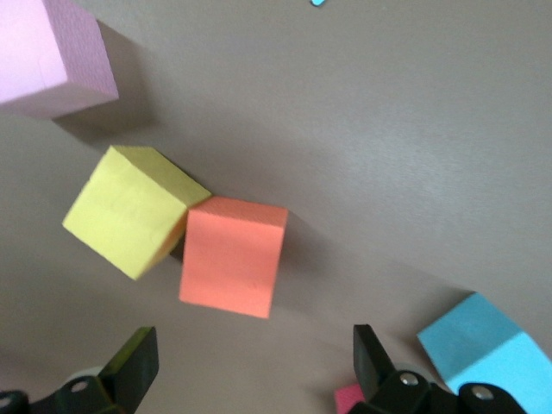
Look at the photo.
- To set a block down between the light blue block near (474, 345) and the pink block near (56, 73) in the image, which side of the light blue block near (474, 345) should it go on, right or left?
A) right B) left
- B)
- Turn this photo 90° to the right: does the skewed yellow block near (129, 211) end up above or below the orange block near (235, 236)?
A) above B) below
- A)
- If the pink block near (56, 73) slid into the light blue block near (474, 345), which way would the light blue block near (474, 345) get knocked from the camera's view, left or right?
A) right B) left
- A)
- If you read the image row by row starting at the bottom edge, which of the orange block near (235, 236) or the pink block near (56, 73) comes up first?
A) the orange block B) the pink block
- A)
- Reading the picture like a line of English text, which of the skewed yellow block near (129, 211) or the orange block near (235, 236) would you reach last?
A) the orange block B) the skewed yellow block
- A)
